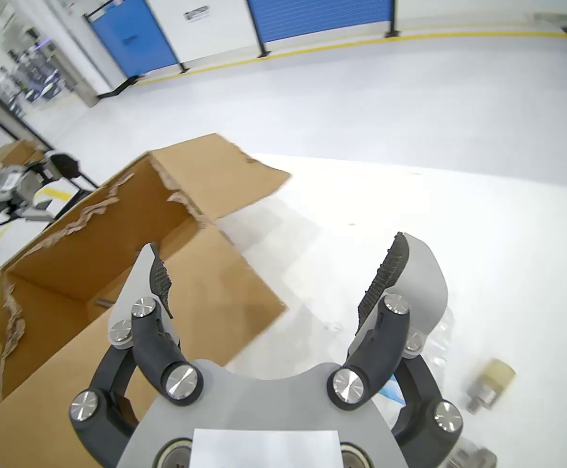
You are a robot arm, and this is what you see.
Q: Less than 8.6 ft between the lens and the point at (327, 139)? Answer in JSON.
A: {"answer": true}
Q: Less than 5 ft between the lens and the point at (152, 81)? Answer in JSON.
A: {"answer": false}
Q: Less than 3 ft between the lens and the point at (357, 63)? Answer in JSON.
A: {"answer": false}
Q: Less than 0.77 ft between the lens and the point at (247, 173)? Answer in JSON.
A: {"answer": false}
Q: Less than 20 ft between the lens and the point at (298, 10)? Answer in JSON.
A: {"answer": true}
Q: Less than 3 ft between the lens and the point at (486, 209)? Answer in JSON.
A: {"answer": true}
Q: Estimate depth: the point at (269, 65). Measure in feet. Answer in JSON.
A: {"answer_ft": 7.9}
Q: I'd like to know the distance between the point at (327, 139) and the point at (486, 209). Measure in feet. Answer in JSON.
A: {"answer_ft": 4.3}
